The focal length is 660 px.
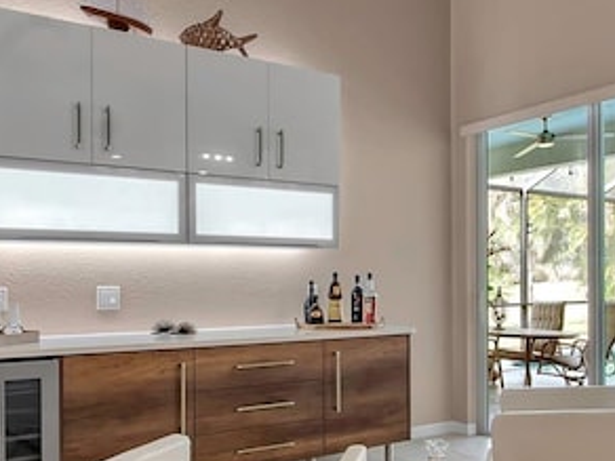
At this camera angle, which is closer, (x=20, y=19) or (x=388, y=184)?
(x=20, y=19)

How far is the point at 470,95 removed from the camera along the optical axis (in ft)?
17.3

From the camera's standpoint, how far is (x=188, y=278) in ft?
12.9

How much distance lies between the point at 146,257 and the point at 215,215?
1.55 ft

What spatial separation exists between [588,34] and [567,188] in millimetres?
998

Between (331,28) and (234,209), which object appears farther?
(331,28)

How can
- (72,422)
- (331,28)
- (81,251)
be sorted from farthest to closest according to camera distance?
(331,28)
(81,251)
(72,422)

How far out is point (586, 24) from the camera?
178 inches

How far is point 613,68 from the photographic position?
4338 mm

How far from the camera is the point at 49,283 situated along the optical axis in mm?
3459

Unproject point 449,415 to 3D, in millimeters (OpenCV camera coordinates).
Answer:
(1104, 1460, 5120)

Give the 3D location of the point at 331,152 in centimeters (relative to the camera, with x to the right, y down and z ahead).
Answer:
(14, -48, 426)

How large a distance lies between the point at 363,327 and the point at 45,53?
2319mm

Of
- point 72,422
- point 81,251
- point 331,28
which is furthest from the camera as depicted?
point 331,28

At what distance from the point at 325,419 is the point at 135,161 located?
177 centimetres

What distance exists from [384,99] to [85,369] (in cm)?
302

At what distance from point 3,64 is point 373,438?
2.85 metres

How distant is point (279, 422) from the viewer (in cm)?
350

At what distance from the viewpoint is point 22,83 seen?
3.16 meters

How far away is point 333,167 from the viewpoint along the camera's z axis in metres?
4.27

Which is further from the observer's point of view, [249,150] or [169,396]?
[249,150]

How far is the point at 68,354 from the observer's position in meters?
2.87

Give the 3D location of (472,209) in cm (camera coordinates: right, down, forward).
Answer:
(125, -14, 518)
